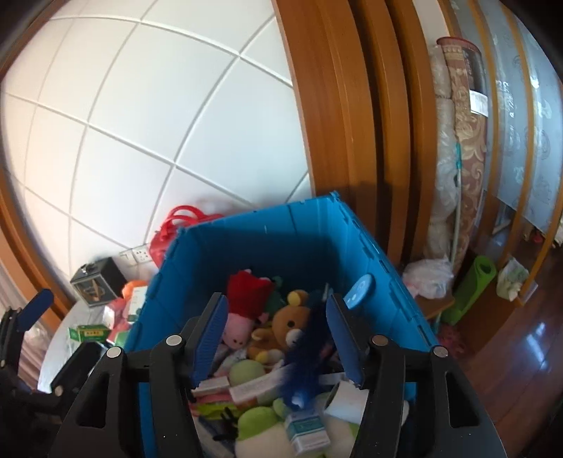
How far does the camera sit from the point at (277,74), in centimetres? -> 51.9
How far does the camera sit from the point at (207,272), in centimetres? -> 54.3
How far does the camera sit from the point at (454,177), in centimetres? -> 59.5
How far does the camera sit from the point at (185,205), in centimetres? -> 64.7
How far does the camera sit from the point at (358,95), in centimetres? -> 45.2
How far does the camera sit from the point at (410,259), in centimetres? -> 80.7
